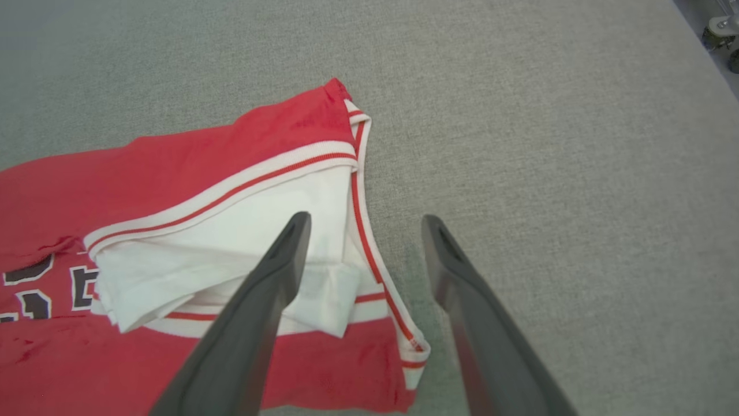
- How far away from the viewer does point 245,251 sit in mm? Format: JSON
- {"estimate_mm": 154}
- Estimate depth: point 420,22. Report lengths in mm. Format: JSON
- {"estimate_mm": 204}
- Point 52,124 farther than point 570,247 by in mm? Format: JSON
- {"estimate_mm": 58}
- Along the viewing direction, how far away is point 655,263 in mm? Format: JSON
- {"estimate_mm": 150}
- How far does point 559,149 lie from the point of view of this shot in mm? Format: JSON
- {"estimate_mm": 169}
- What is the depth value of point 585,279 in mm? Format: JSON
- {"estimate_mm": 150}
